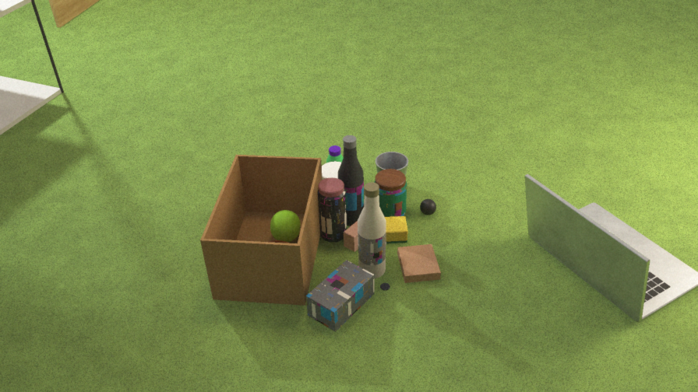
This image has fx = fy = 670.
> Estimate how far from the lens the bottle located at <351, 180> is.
1.53 m
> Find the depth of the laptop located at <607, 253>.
1.32 m
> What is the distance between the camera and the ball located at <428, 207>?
1.62 m
